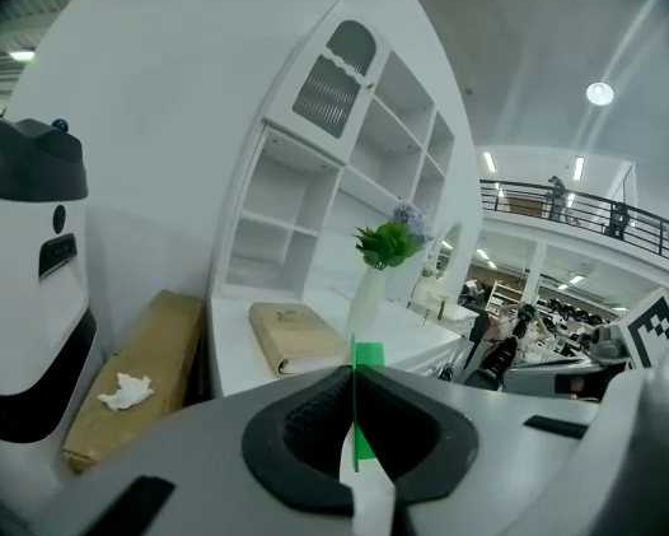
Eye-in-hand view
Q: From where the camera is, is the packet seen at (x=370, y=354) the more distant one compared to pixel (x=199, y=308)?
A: no
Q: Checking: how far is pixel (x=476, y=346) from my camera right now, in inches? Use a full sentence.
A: Pixel (x=476, y=346) sits 80.2 inches from the camera.
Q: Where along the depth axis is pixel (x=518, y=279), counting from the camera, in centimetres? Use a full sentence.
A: Measured from the camera, pixel (x=518, y=279) is 390.2 centimetres away.
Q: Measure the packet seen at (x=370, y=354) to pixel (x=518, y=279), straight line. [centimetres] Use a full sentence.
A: A string stretched from the packet seen at (x=370, y=354) to pixel (x=518, y=279) would measure 619.6 centimetres.
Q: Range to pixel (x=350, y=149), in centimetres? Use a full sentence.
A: Pixel (x=350, y=149) appears at a camera distance of 58.8 centimetres.
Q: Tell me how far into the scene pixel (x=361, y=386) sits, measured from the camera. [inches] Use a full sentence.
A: Looking through the camera, pixel (x=361, y=386) is about 3.6 inches away.
